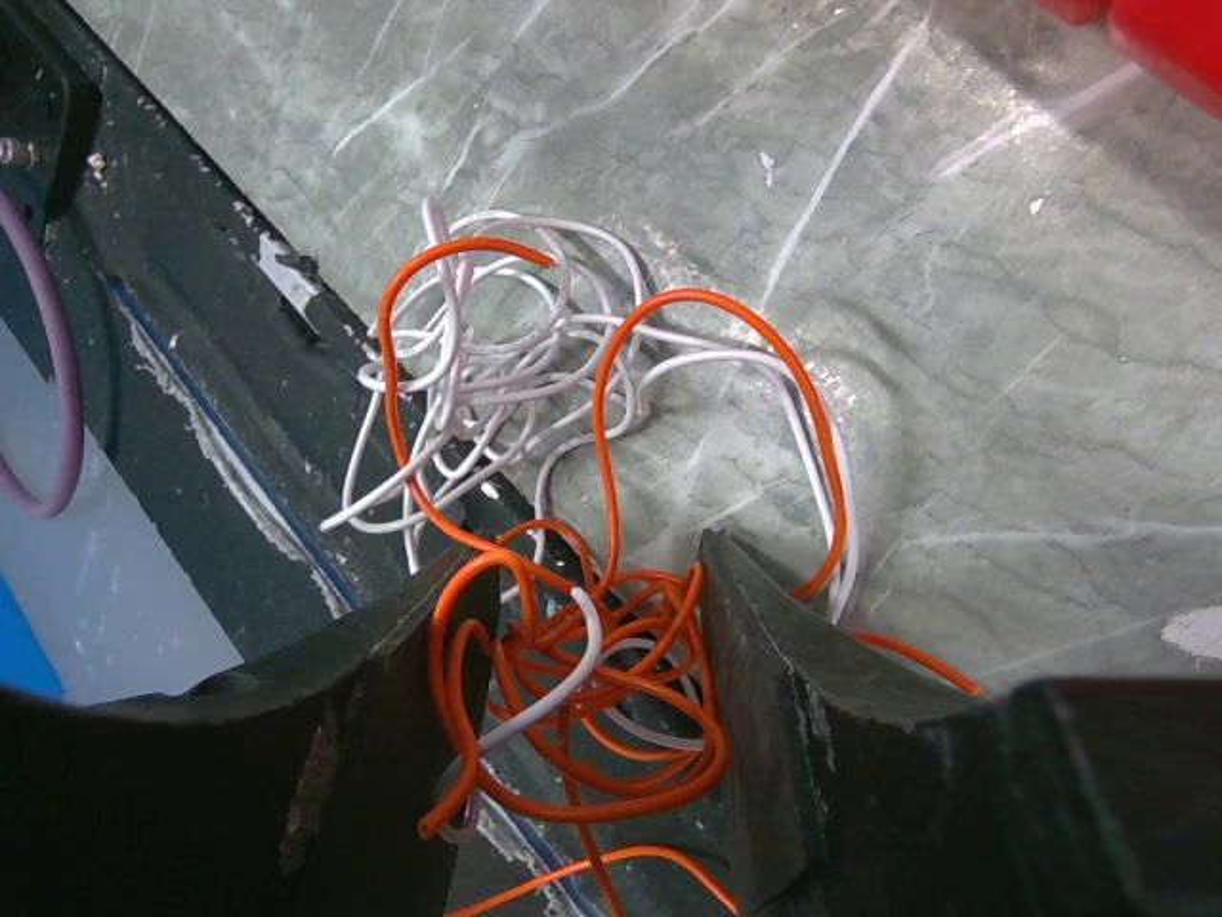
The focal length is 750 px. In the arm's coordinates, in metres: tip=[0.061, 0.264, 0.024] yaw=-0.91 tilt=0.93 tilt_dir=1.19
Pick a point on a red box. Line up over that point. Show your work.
Red box: pixel (1173, 37)
Where the gripper would land: (638, 535)
Offset right in the picture ≈ 0.088 m
Offset up in the picture ≈ 0.071 m
Picture right, in the arm's axes = (cos(yaw), sin(yaw)) = (cos(-0.91), sin(-0.91)) = (0.614, -0.790)
Picture up, in the arm's axes = (-sin(yaw), cos(yaw)) = (0.790, 0.614)
Move = offset right · picture right + offset up · picture up = 0.088 · (0.614, -0.790) + 0.071 · (0.790, 0.614) = (0.110, -0.026) m
Goal = tip + move = (0.061, 0.264) + (0.110, -0.026) = (0.171, 0.238) m
Length of the move = √(0.110² + (-0.026)²) = 0.113 m
Lined up before the move (within 0.02 m)? 0.113 ≥ 0.02, so no
